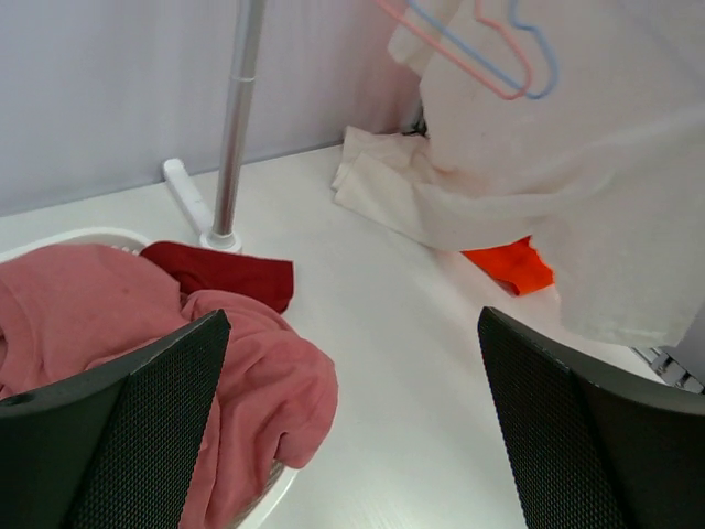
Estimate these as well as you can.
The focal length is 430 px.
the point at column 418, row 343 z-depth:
56.2 cm
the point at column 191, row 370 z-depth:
11.7 cm
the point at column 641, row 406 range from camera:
6.7 cm
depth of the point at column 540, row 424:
10.1 cm
